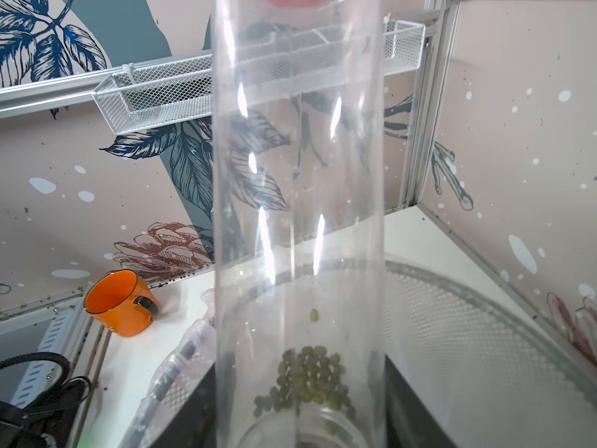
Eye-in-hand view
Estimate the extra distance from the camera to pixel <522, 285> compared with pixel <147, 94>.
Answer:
87 millimetres
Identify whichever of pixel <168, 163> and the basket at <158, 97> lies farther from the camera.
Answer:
pixel <168, 163>
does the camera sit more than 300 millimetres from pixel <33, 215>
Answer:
yep
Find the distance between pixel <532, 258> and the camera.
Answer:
417 millimetres
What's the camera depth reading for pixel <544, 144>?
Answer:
358 millimetres
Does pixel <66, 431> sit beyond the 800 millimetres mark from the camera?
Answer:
nope
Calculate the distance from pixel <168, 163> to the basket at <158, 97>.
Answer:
140 millimetres
